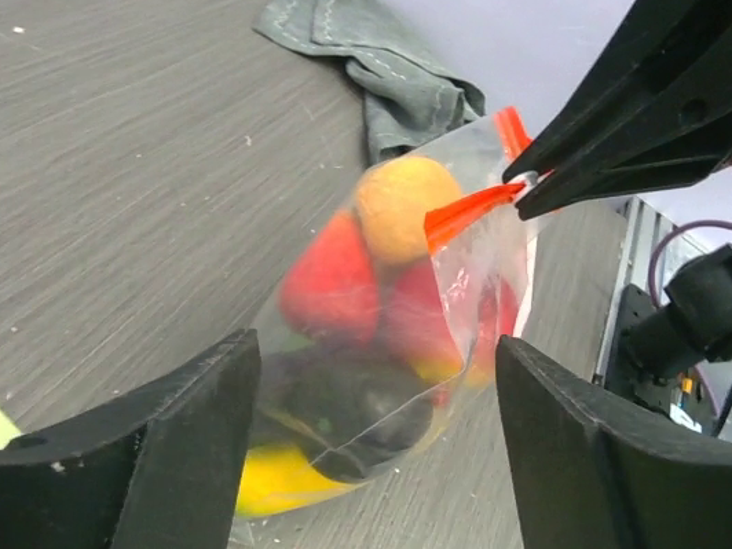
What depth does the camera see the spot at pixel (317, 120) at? about 22.3 inches
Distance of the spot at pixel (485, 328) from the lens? about 9.3 inches
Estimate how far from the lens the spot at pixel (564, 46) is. about 27.6 inches
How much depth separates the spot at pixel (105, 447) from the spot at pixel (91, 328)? about 10.9 inches
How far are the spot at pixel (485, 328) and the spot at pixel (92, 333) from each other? about 9.8 inches
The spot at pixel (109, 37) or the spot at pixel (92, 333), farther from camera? the spot at pixel (109, 37)
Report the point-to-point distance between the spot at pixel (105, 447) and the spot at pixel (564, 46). about 30.2 inches
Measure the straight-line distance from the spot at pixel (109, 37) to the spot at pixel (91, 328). about 12.4 inches
